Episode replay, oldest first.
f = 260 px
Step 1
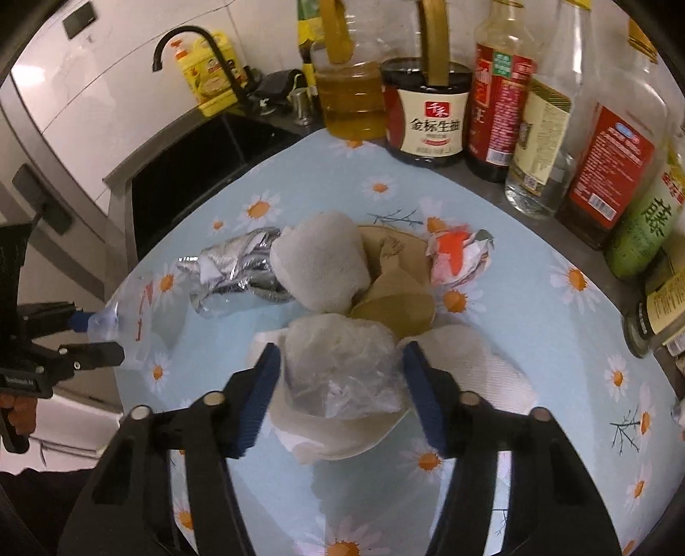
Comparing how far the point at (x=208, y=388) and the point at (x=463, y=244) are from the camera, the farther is the point at (x=208, y=388).
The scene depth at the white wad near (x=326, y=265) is 5 inches.
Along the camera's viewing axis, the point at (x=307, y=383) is 4 inches out.
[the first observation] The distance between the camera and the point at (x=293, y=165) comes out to 12 inches.
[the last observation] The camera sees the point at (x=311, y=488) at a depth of 5 inches.
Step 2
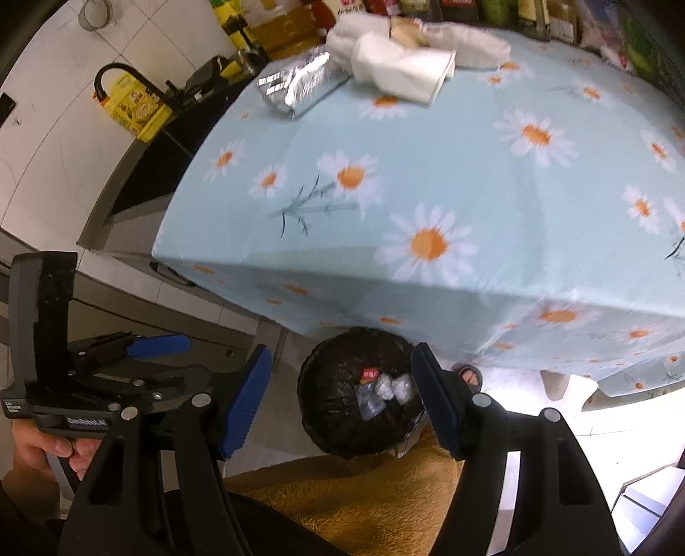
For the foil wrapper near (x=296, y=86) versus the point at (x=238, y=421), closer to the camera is the point at (x=238, y=421).
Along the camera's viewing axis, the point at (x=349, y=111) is 8 inches out.
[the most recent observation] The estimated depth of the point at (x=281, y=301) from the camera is 13 inches.
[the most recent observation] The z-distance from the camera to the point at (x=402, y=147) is 7 inches.
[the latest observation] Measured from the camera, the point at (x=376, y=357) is 22 inches away.
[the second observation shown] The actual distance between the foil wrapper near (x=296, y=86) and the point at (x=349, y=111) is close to 2 inches.
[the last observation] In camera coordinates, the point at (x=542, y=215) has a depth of 5 inches.
